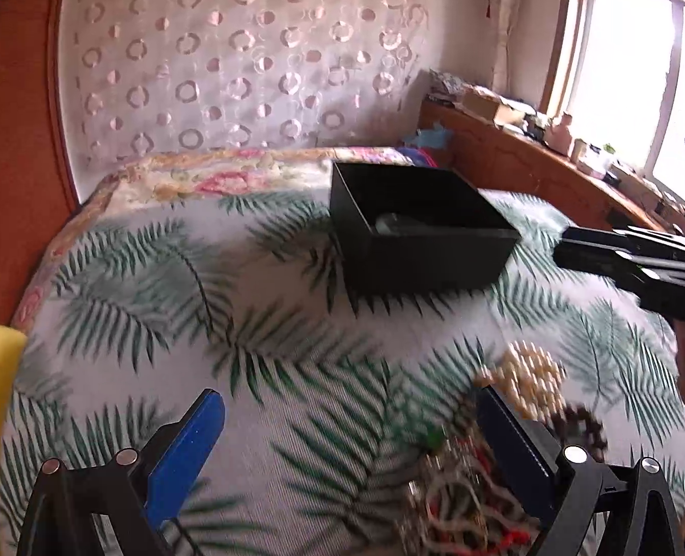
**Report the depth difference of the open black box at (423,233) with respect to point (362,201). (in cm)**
-10.1

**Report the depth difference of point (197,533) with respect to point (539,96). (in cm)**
-137.8

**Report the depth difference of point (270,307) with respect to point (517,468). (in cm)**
14.3

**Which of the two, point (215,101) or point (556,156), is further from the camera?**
point (215,101)

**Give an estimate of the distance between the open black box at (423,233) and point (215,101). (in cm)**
196.8

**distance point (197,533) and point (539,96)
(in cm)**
231.1

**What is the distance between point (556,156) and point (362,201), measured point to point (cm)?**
149.6

